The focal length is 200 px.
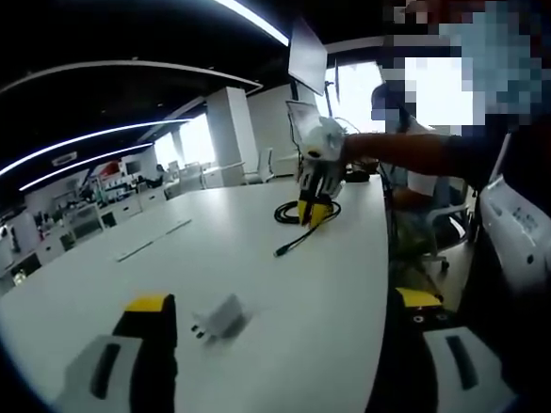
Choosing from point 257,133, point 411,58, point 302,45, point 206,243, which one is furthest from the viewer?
point 257,133

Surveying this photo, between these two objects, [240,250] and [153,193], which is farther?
[153,193]

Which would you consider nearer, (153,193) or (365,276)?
(365,276)

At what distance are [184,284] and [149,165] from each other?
7353 mm

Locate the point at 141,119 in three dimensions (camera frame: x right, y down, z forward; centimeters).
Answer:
(-363.5, -232.8, 411.6)

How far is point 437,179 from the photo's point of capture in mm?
674

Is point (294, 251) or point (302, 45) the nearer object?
point (294, 251)

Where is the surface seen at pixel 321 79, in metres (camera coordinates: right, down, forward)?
(0.292, -0.815, 1.065)

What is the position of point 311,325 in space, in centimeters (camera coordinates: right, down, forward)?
(3.6, 12.3, 17.5)

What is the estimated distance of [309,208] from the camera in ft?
1.25

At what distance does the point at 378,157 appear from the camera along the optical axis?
0.36 metres

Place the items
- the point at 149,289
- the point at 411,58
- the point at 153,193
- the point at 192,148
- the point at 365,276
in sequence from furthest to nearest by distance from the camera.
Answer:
the point at 192,148
the point at 411,58
the point at 153,193
the point at 149,289
the point at 365,276

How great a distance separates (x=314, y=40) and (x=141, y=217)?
1334 mm

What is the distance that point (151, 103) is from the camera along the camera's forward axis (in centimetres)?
350.3

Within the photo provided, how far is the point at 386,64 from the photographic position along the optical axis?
124.60 inches

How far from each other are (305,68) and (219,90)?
13.798ft

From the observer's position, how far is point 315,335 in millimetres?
163

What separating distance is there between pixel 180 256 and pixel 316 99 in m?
5.05

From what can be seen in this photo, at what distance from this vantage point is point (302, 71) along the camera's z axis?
0.79m

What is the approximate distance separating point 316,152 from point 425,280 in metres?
1.03

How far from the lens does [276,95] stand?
15.096ft

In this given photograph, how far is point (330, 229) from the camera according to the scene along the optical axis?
0.38 metres

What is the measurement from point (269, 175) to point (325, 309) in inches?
128.35
